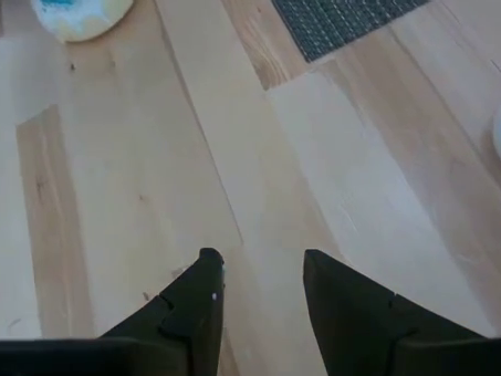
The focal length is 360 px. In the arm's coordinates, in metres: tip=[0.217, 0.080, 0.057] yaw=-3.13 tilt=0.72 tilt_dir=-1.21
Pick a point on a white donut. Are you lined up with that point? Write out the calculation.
White donut: pixel (77, 20)
Going straight down, the gripper lands at: (294, 282)
Gap right in the picture ≈ -0.136 m
Gap up in the picture ≈ 0.178 m
Picture right, in the arm's axes = (cos(yaw), sin(yaw)) = (cos(-3.13), sin(-3.13)) = (-1.000, -0.012)
Picture up, in the arm's axes = (-sin(yaw), cos(yaw)) = (0.012, -1.000)
Move = gap right * picture right + gap up * picture up = -0.136 * (-1.000, -0.012) + 0.178 * (0.012, -1.000) = (0.138, -0.176) m
New position = tip + move = (0.217, 0.080) + (0.138, -0.176) = (0.355, -0.096) m
Distance to move = sqrt(0.138^2 + (-0.176)^2) = 0.224 m
Lined up (within 0.02 m)? 0.224 >= 0.02, so no
